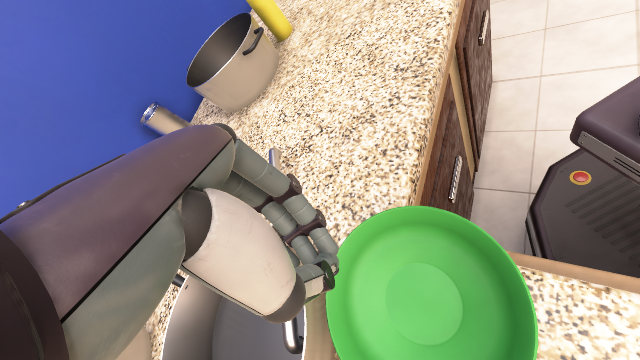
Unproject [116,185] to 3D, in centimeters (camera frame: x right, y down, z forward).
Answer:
(-5.1, 0.1, 6.4)

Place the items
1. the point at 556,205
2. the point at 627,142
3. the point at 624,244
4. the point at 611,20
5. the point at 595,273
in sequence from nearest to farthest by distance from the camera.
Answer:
the point at 595,273, the point at 627,142, the point at 624,244, the point at 556,205, the point at 611,20

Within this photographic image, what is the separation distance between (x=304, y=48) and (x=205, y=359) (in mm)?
718

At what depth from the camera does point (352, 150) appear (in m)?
0.454

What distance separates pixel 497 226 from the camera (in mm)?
1053

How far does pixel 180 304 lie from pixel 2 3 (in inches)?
30.11

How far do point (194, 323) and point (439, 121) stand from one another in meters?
0.588

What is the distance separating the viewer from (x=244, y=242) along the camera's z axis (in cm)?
8.3

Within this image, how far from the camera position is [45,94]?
621 millimetres

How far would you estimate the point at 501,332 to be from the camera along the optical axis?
0.240 m

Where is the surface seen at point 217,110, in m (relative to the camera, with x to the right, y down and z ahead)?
(-0.329, -0.223, 0.821)

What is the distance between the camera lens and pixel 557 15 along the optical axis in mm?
1289

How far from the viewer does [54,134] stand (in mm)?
639

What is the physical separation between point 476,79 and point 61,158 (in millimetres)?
1194

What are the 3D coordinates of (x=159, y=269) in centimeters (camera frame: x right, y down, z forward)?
(-3.9, 2.2, 6.2)

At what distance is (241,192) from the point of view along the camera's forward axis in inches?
6.21

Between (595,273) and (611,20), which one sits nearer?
(595,273)

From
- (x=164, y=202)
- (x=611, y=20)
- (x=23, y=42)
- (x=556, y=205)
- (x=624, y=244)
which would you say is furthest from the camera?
(x=611, y=20)

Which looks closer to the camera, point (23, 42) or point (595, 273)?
point (595, 273)

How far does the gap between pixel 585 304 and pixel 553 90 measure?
133.3cm

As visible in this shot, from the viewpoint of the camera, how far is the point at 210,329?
0.441 meters

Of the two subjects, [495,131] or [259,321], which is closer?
[259,321]

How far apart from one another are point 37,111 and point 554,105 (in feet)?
5.884
